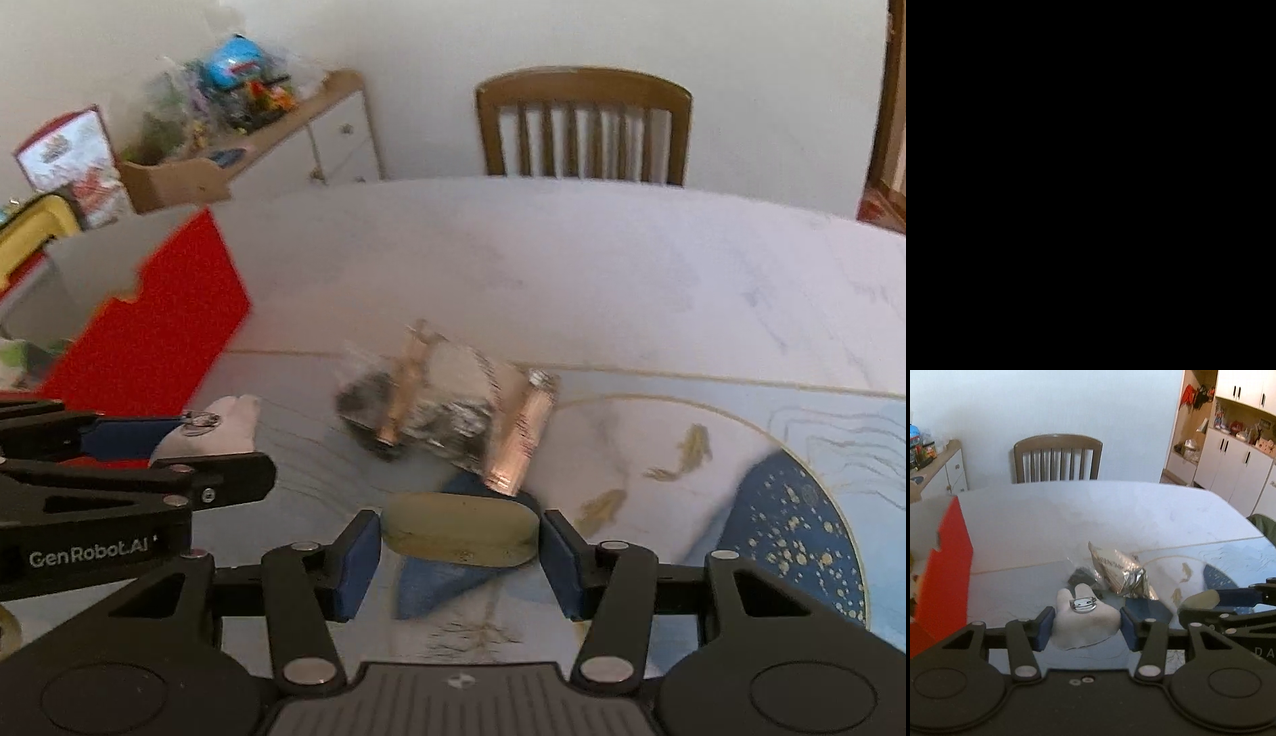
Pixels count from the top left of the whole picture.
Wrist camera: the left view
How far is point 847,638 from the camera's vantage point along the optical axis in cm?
4.9

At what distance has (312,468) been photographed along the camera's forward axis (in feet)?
0.946

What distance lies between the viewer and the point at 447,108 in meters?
1.094

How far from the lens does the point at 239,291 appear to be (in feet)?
1.326

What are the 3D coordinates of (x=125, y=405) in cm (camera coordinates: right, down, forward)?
(-21.6, 2.1, 28.4)

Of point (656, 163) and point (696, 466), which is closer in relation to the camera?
point (696, 466)

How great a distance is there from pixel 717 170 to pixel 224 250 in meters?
1.115

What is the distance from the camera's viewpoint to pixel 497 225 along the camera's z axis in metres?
0.461

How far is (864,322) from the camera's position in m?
0.309

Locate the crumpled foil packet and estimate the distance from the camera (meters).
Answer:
(464,404), 0.248 meters

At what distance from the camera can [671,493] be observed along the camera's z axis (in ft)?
0.793

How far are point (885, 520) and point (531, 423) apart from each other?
0.222 metres

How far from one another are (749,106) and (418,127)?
0.792 metres

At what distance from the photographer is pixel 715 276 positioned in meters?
0.369

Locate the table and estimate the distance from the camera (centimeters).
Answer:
(601, 275), 38.6 centimeters

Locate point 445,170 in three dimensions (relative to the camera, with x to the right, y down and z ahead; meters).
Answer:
(-0.021, -0.498, 1.216)

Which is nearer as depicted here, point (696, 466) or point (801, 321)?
point (696, 466)

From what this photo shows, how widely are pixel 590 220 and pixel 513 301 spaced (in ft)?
0.468

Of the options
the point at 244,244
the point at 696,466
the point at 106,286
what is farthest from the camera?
the point at 244,244
